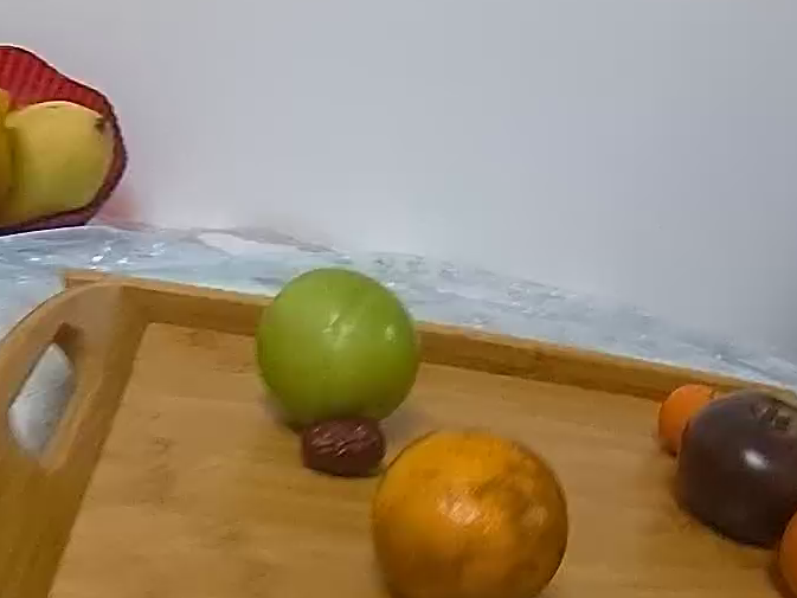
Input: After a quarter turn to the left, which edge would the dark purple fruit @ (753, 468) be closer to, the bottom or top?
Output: Top
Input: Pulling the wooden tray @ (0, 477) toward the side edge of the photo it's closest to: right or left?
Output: Left
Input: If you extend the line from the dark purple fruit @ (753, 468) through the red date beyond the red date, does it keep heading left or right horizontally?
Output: Left
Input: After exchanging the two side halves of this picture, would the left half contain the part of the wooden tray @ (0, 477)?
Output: No
